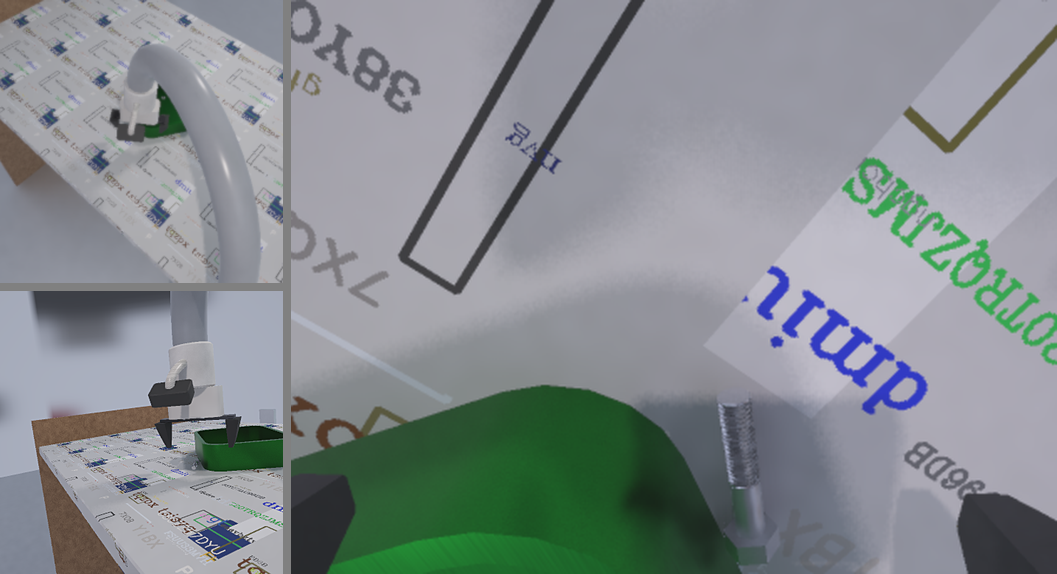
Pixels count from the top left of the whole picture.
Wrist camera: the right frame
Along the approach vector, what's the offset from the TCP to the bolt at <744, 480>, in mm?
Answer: about 36 millimeters
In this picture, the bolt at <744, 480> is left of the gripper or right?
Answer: right
